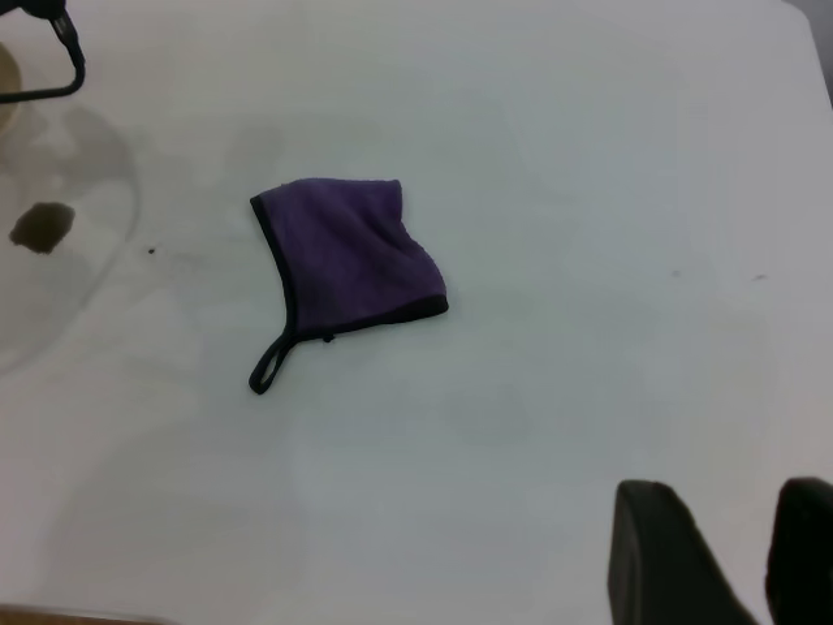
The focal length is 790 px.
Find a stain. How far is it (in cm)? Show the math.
Pixel: (44, 224)
Edges: (25, 246), (62, 204)
Span in pixels = sqrt((62 - 25)^2 + (246 - 204)^2) = 56 px
Real span ≈ 4.1 cm
Distance = focal length * real span / span in pixels = 790 * 4.1 / 56 = 57.8 cm
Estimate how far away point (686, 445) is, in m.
0.499
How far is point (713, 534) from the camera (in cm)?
47.2
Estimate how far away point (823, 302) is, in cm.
55.5
